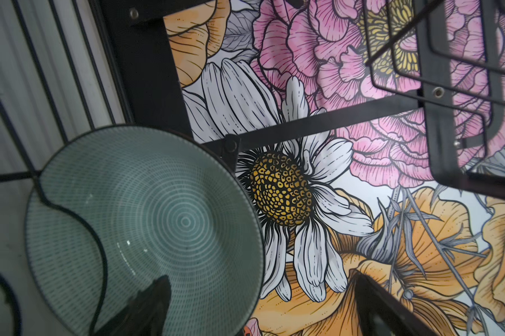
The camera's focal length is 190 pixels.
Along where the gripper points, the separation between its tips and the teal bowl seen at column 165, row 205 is 0.04 m.
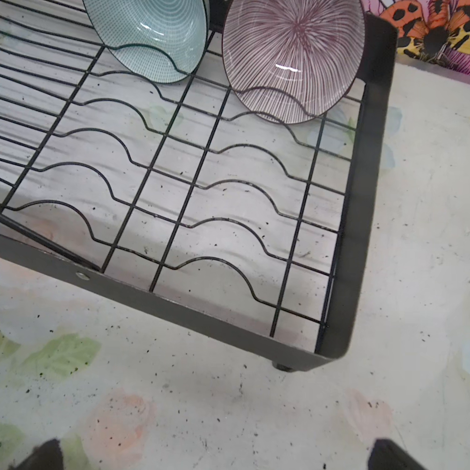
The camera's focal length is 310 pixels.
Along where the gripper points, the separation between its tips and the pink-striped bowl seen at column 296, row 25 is 0.28 m.
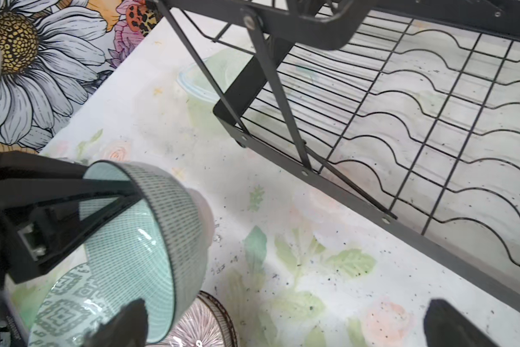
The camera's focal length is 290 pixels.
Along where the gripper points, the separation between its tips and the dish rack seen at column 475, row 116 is 0.24 m.
